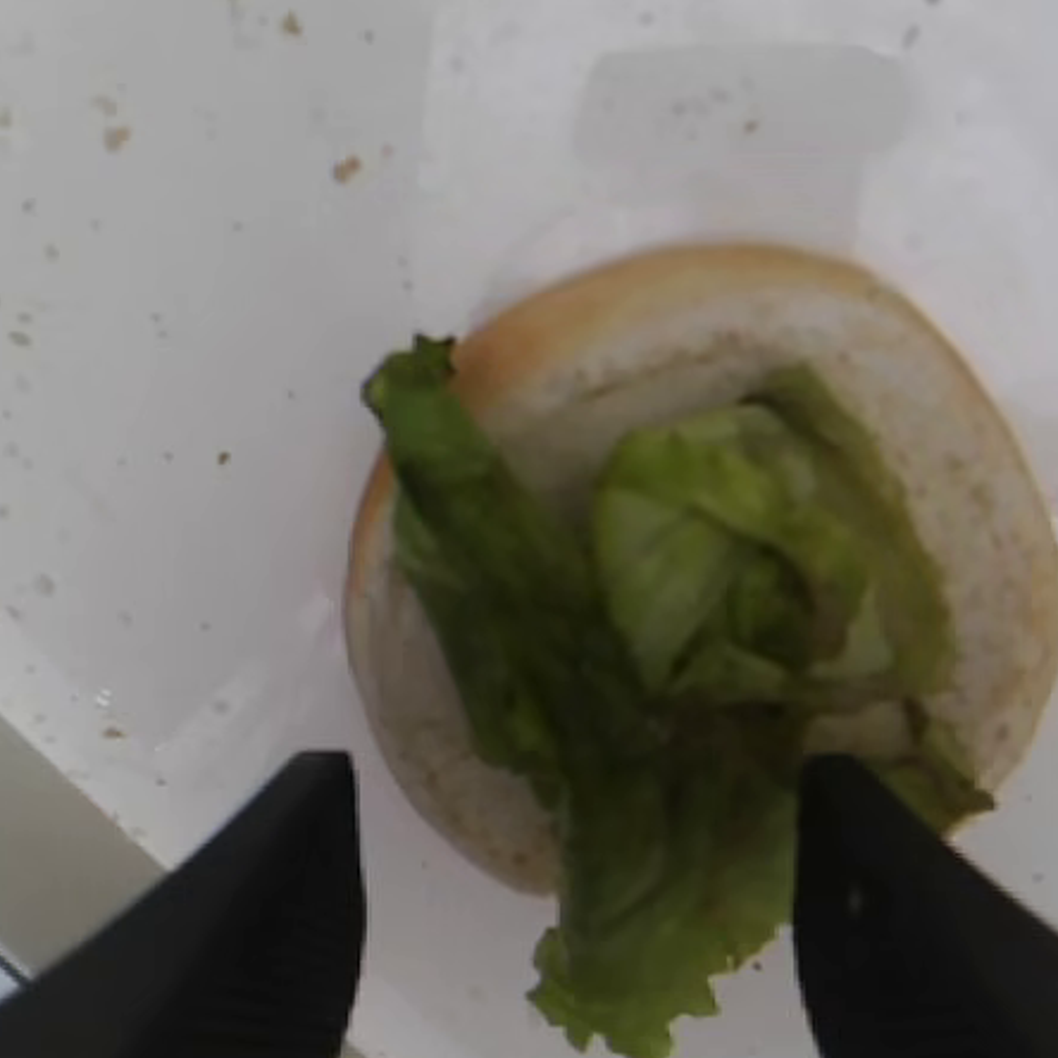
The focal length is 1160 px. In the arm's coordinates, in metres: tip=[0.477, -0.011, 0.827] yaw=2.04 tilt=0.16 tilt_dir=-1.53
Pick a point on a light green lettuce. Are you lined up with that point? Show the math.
Light green lettuce: at (694, 680)
Going straight down, the gripper lands at: (589, 804)
Gap right in the image ≈ 0.011 m
Gap up in the image ≈ 0.011 m
Image right, in the arm's axes = (cos(yaw), sin(yaw)) = (cos(2.04), sin(2.04)) = (-0.452, 0.892)
Image up, in the arm's axes = (-sin(yaw), cos(yaw)) = (-0.892, -0.452)
Move = gap right * image right + gap up * image up = 0.011 * (-0.452, 0.892) + 0.011 * (-0.892, -0.452) = (-0.015, 0.005) m
Goal = tip + move = (0.477, -0.011) + (-0.015, 0.005) = (0.462, -0.006) m
Length of the move = sqrt((-0.015)^2 + 0.005^2) = 0.016 m
Lined up (within 0.02 m)? 0.016 < 0.02, so yes
